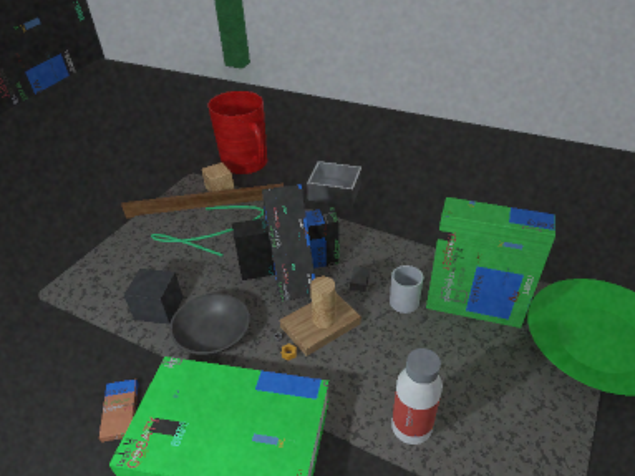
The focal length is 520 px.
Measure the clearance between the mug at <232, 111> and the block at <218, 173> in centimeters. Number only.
2.6
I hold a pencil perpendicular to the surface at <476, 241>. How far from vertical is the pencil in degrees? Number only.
90
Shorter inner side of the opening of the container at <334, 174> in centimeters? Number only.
5.8
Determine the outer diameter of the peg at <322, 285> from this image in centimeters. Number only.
2.8
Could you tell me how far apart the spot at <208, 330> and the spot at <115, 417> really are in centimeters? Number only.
14.0
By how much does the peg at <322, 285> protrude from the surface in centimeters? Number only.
5.9
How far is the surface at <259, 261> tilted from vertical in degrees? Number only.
0
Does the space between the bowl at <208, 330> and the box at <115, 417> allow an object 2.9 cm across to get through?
yes
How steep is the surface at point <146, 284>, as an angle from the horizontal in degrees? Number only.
0
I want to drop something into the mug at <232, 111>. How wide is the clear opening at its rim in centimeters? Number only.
8.5
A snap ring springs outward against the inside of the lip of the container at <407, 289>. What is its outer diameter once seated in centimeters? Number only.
3.4
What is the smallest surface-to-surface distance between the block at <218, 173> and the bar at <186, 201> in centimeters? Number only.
1.1
